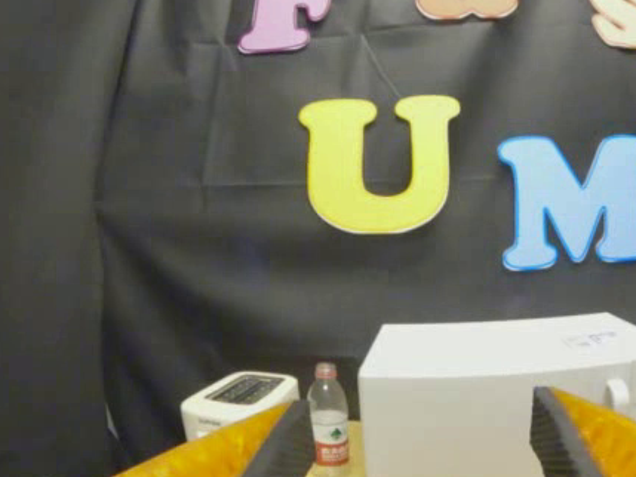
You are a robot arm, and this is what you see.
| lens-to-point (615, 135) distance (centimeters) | 90.3 |
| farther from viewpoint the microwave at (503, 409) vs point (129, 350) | point (129, 350) |
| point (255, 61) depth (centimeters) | 109.4 |
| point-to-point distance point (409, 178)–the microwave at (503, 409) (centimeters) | 59.6 |
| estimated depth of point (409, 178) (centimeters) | 98.1 |
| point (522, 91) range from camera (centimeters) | 95.9 |
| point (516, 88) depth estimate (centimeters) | 96.2 |
